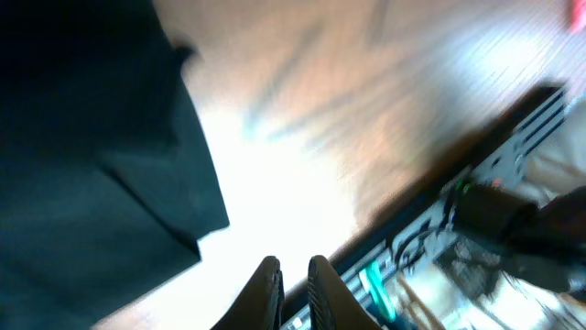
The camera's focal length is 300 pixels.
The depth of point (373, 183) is 298 mm.
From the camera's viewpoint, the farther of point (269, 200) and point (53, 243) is point (269, 200).
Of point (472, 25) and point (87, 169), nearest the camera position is point (87, 169).
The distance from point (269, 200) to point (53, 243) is 151 mm.
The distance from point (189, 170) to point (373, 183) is 176 mm.
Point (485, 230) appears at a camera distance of 284 mm.
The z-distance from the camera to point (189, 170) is 217 mm.
